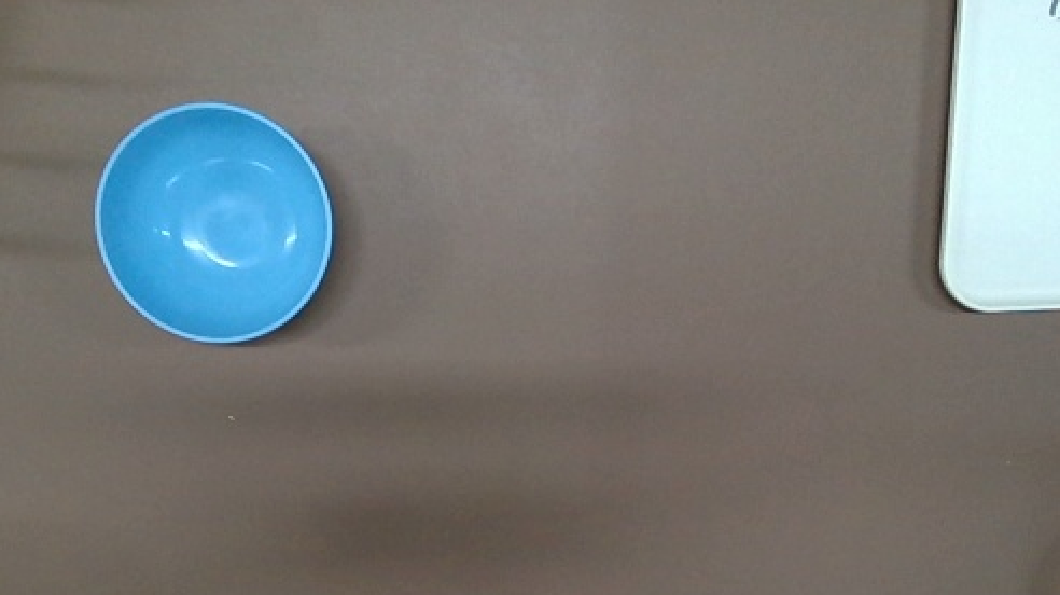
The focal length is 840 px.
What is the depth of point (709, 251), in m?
0.53
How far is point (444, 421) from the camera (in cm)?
54.8
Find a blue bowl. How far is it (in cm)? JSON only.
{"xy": [214, 205], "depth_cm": 50.8}
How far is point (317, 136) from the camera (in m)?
0.51
